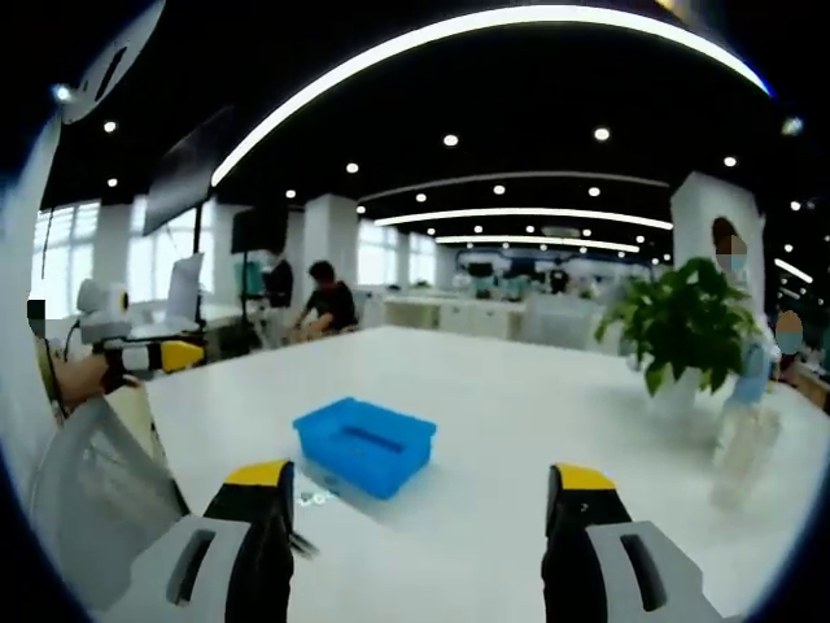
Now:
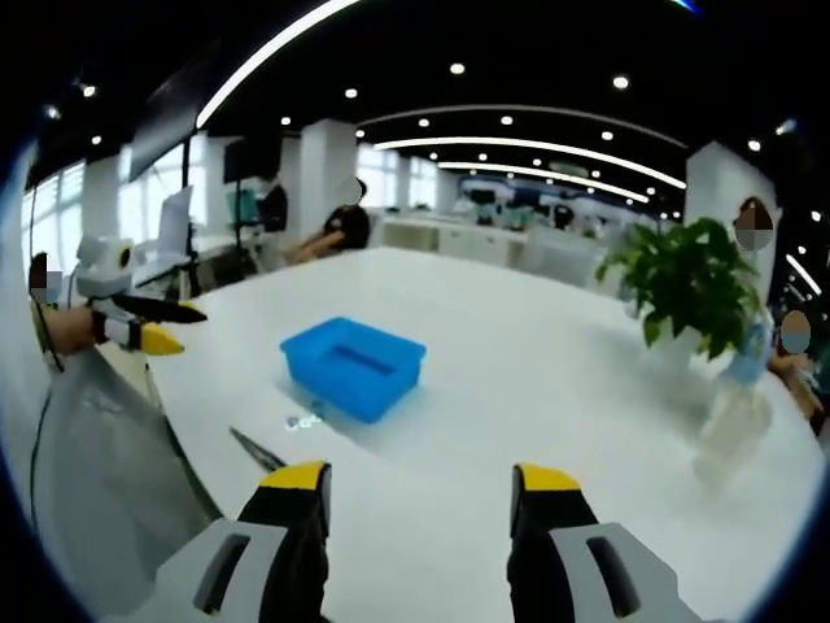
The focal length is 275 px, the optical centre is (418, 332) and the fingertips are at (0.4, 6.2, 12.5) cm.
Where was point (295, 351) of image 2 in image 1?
[306, 429]
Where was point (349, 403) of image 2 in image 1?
[362, 479]
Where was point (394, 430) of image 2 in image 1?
[409, 506]
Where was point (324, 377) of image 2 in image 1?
[336, 454]
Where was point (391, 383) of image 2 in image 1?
[403, 460]
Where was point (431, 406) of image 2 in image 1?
[444, 483]
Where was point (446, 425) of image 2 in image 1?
[460, 498]
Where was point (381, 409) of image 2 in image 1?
[395, 486]
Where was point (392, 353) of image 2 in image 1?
[402, 432]
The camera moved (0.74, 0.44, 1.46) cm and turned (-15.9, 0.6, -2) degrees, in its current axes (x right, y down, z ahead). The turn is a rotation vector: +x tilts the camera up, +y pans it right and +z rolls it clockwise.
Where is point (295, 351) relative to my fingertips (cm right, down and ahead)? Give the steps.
In image 1: (306, 429)
Lens distortion: too large to triangulate
Estimated depth ≈ 32.5 cm
Right of the camera ≈ -15.7 cm
Down from the camera ≈ 2.4 cm
From the fingertips = (right, down, depth) - fingertips = (-15.7, 2.4, 32.5) - (0.4, 6.2, 12.5) = (-16.1, -3.8, 20.0) cm
Is that point where the fingertips would close? no
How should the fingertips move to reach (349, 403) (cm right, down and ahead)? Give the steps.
In image 1: (362, 479)
Lens distortion: too large to triangulate
Estimated depth ≈ 30.2 cm
Right of the camera ≈ -7.9 cm
Down from the camera ≈ 8.1 cm
From the fingertips = (right, down, depth) - fingertips = (-7.9, 8.1, 30.2) - (0.4, 6.2, 12.5) = (-8.3, 1.9, 17.7) cm
Is that point where the fingertips would close? no
